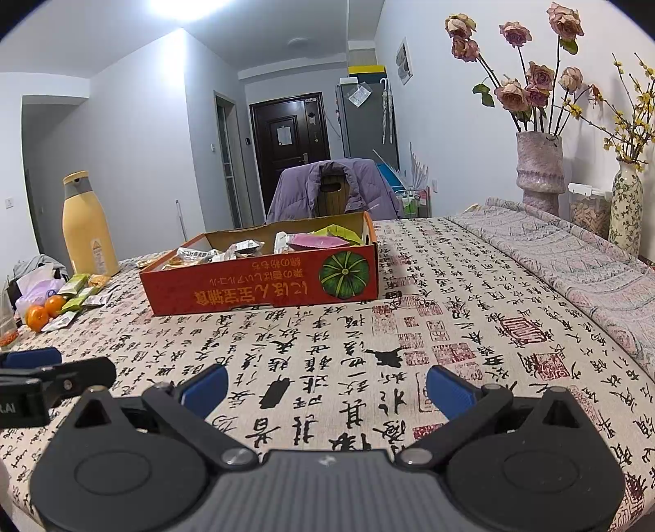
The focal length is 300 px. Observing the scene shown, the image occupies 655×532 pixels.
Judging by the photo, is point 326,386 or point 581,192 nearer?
point 326,386

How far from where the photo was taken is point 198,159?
2.605 metres

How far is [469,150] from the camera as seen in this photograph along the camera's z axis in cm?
119.9

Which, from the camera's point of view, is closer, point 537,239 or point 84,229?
point 537,239

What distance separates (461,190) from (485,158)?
0.353m

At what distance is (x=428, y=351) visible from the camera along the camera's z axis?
26.0 cm

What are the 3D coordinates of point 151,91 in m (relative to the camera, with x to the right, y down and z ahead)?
(-1.770, -2.036, 2.140)

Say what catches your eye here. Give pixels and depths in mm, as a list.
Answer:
- tall yellow bottle (88, 225): 587 mm
- shallow red cardboard box (262, 287): 364 mm
- folded quilt (573, 262): 369 mm

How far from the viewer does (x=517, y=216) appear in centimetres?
62.2

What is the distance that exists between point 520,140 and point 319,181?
878 mm

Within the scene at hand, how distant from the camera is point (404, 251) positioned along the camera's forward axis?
52.9 centimetres

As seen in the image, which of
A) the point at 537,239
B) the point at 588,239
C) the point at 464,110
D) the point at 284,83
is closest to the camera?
the point at 588,239

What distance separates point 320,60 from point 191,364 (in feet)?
16.003

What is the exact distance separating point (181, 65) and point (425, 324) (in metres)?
3.258

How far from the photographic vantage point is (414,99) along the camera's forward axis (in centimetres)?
187.5

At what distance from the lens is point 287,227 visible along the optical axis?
556mm

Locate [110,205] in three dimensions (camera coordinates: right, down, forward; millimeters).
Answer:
(-2376, -983, 2593)

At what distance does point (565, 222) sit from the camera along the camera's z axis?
0.475m
